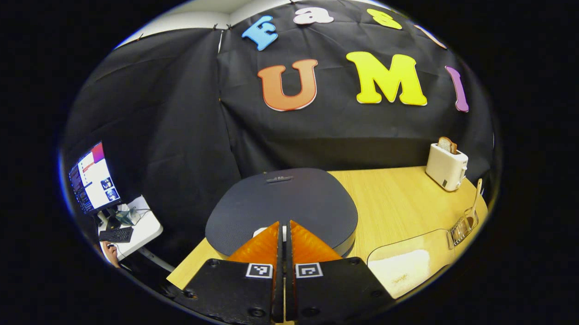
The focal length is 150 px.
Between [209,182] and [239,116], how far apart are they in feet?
1.570

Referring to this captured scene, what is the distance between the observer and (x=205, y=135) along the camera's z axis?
2.337 ft

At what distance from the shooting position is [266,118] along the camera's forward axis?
666mm

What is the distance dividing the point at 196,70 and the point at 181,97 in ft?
0.702

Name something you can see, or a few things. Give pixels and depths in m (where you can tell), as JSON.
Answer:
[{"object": "rice cooker", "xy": [288, 203], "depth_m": 0.187}, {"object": "tabletop", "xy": [389, 203], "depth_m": 0.350}, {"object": "small pale button", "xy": [258, 232]}, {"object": "holder", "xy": [464, 226]}]

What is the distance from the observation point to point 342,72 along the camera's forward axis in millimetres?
457

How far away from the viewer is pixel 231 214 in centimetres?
17.4

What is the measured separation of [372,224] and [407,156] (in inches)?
16.79

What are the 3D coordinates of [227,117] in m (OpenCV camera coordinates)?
(-0.352, -0.290, 0.746)

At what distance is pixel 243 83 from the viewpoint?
632 mm

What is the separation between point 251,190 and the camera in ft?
0.770

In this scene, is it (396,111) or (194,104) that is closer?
(396,111)

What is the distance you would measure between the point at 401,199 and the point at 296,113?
1.837 ft

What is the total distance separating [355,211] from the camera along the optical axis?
0.152m

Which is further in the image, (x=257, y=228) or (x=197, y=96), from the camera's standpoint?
(x=197, y=96)

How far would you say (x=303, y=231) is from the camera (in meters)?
0.118

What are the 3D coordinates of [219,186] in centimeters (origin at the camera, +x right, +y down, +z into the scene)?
(-44.2, 17.1, 83.0)

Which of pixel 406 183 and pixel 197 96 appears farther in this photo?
pixel 197 96
